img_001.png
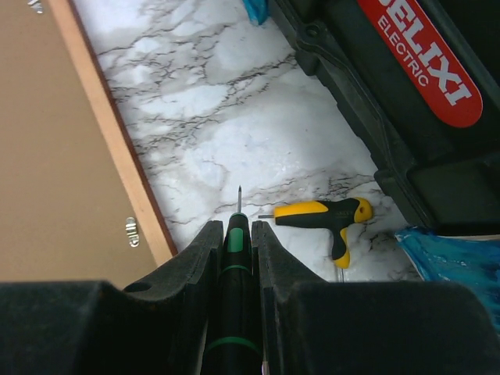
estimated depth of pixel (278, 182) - 25.7 centimeters
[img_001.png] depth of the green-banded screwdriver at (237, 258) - 11.6 centimeters
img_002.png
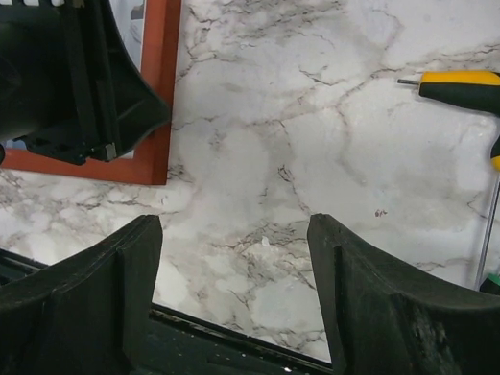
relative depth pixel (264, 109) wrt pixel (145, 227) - 14.5 centimeters
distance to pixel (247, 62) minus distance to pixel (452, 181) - 5.4 centimeters
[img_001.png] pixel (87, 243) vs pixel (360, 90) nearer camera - pixel (360, 90)
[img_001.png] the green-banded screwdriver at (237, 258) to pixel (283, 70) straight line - 19.6 centimeters
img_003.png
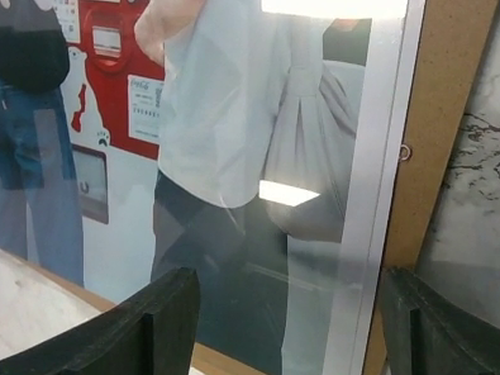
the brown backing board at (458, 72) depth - 12.4 centimeters
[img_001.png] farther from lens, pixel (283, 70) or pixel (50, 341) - pixel (283, 70)
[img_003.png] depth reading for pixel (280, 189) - 16.5 centimeters
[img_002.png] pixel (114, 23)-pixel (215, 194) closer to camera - pixel (114, 23)
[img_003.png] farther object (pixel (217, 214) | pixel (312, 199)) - pixel (217, 214)
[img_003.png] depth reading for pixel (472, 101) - 12.7 centimeters
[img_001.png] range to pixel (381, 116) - 14.9 centimeters
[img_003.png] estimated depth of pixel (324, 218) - 15.8 centimeters
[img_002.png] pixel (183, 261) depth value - 30.6 centimeters
